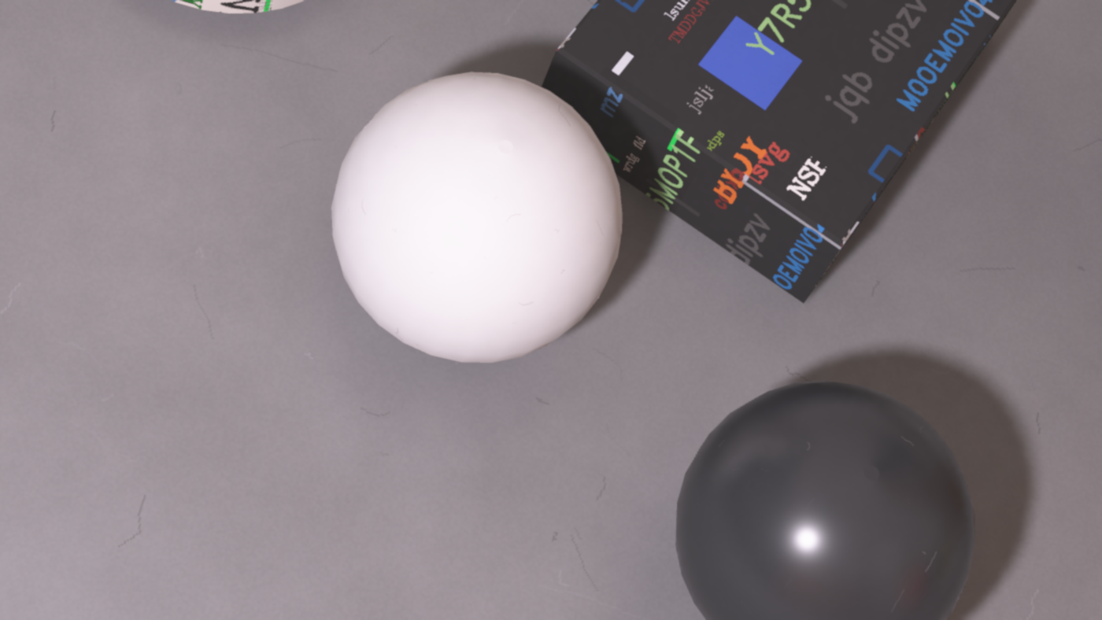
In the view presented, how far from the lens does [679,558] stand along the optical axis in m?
0.50

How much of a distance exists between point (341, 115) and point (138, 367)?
0.07 m

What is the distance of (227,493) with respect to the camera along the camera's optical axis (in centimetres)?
50.9

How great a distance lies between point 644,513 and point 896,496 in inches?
2.64

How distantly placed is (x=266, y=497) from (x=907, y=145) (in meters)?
0.15

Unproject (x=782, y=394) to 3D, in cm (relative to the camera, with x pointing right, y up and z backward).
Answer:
(4.3, -1.6, -49.3)

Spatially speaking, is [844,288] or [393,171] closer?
[393,171]

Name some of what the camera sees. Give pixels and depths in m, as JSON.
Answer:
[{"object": "ball", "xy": [825, 511], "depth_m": 0.473}]

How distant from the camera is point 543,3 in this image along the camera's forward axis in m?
0.57

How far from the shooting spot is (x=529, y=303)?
1.623 ft

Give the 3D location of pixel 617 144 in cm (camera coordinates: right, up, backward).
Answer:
(1.4, 3.5, -55.0)

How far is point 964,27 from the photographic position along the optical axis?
1.841 ft

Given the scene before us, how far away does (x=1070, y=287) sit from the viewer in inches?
22.49

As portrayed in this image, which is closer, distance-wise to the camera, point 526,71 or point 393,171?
point 393,171

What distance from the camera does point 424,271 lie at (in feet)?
1.61

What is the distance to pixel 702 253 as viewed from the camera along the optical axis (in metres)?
0.56

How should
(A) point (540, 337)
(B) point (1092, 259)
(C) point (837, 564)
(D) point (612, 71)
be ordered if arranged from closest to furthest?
(C) point (837, 564), (A) point (540, 337), (D) point (612, 71), (B) point (1092, 259)

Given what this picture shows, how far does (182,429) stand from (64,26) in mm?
94
